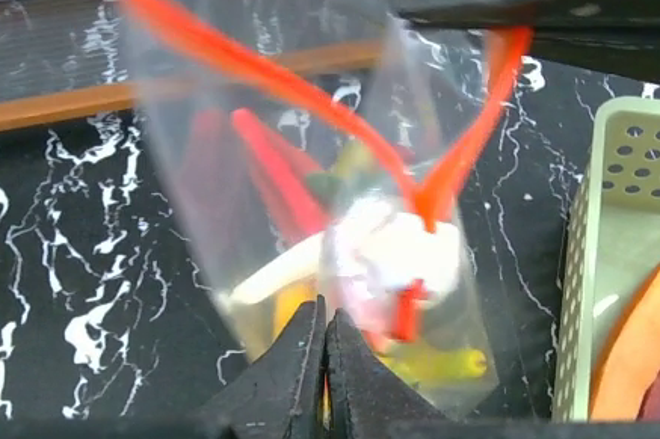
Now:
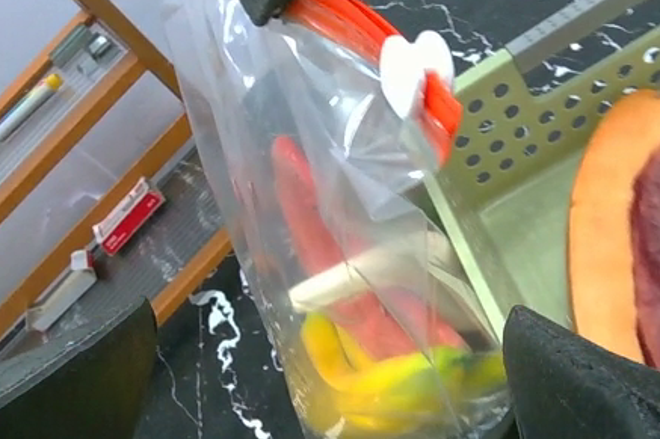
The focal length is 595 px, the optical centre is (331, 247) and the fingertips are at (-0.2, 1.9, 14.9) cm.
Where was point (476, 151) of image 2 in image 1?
[624, 164]
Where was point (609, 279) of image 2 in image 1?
[653, 343]
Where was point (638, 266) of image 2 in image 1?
out of view
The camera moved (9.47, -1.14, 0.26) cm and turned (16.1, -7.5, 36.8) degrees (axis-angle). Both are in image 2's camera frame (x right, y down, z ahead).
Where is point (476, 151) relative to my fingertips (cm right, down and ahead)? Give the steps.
In image 1: (624, 164)
Lens distortion: small
Corrected for the turn = (624, 164) rotated by (-16.1, 7.5, -36.8) degrees = (646, 133)
Disparity in x = 646 - 476 = 170 px
Pixels from centre = 646 - 331 = 315 px
Depth = (focal length · move right - pixels from centre · move ahead) / disparity = (595 · 9.47 - 315 · 0.26) / 170 = (5634.65 - 81.9) / 170 = 5552.75 / 170 = 32.7 cm
Right of the camera = (x - centre x) · depth / focal length = (476 - 331) · 32.7 / 595 = 8.0 cm
Down from the camera = (y - centre y) · depth / focal length = (151 - 247) · 32.7 / 595 = -5.3 cm
From the fingertips = (right, down, depth) - fingertips = (8.0, -5.3, 32.7) - (-0.2, 1.9, 14.9) = (8.2, -7.2, 17.8) cm
Would the fingertips close on that exact spot? no
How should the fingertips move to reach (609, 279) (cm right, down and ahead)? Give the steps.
In image 1: (653, 343)
Lens distortion: small
Corrected for the turn = (653, 343) rotated by (-16.1, 7.5, -36.8) degrees = (819, 255)
Disparity in x = 819 - 609 = 210 px
Pixels from centre = 819 - 331 = 488 px
Depth = (focal length · move right - pixels from centre · move ahead) / disparity = (595 · 9.47 - 488 · 0.26) / 210 = (5634.65 - 126.88) / 210 = 5507.77 / 210 = 26.2 cm
Right of the camera = (x - centre x) · depth / focal length = (609 - 331) · 26.2 / 595 = 12.2 cm
Down from the camera = (y - centre y) · depth / focal length = (279 - 247) · 26.2 / 595 = 1.4 cm
From the fingertips = (right, down, depth) - fingertips = (12.2, 1.4, 26.2) - (-0.2, 1.9, 14.9) = (12.4, -0.5, 11.3) cm
Would the fingertips close on that exact spot? no
